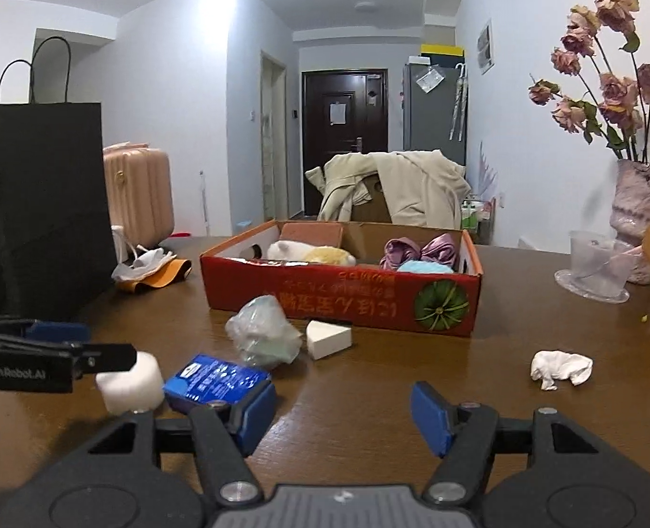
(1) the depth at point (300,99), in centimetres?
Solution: 459.0
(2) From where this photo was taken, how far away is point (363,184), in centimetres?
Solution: 125.5
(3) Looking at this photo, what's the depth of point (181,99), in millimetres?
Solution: 2700
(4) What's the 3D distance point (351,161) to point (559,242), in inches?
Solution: 31.6
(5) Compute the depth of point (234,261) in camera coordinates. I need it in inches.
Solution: 15.9
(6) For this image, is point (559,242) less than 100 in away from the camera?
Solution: Yes.
